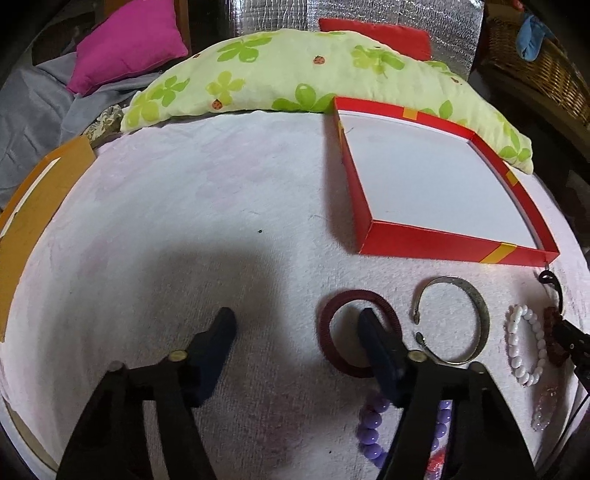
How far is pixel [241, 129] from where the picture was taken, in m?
Approx. 0.262m.
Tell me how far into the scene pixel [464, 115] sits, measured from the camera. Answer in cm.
Approx. 25.7cm.
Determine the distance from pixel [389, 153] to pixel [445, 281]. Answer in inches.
Approx. 6.2in.
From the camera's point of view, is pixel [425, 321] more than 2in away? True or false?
True.
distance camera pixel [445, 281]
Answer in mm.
Approx. 134mm.
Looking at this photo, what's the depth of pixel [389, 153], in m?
Approx. 0.221m.
